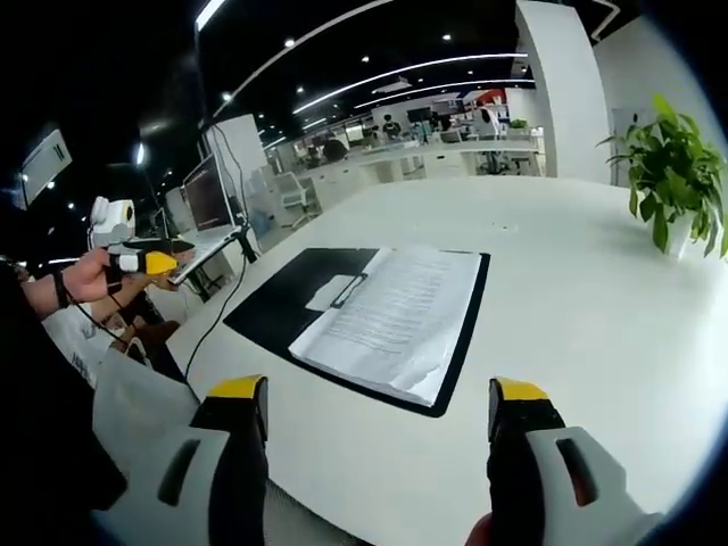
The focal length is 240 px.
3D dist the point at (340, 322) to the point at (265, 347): 13.8 cm
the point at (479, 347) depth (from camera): 26.3 cm
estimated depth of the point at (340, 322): 35.3 cm
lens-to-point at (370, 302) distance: 37.6 cm
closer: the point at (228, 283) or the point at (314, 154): the point at (228, 283)
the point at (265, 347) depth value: 35.9 cm
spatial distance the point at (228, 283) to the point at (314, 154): 458.6 cm
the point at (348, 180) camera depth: 263.2 cm
